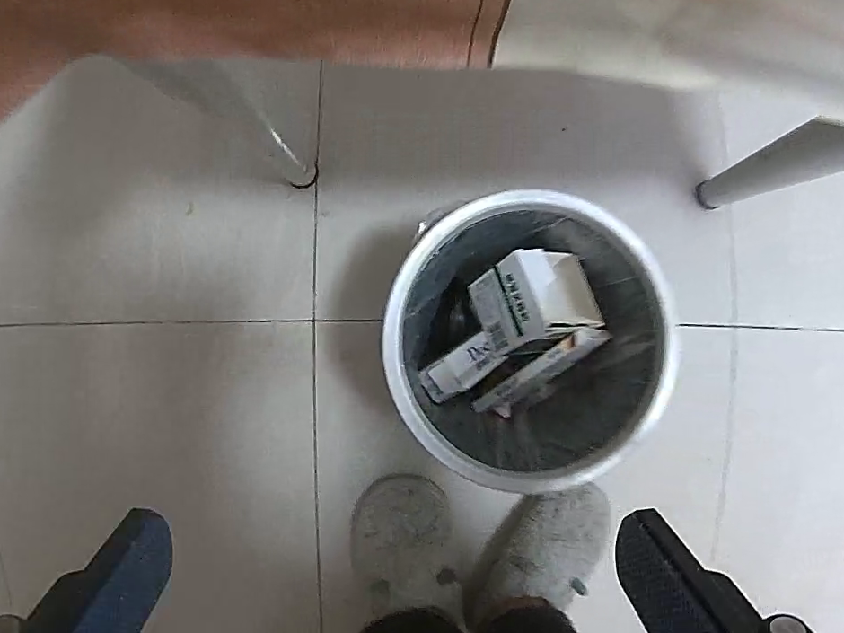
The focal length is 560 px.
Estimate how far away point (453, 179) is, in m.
0.640
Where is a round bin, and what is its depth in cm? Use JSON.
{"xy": [558, 443], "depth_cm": 46.4}
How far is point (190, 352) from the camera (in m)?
0.658
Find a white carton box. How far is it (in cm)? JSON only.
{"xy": [532, 293], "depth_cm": 42.9}
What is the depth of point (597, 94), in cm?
62.7
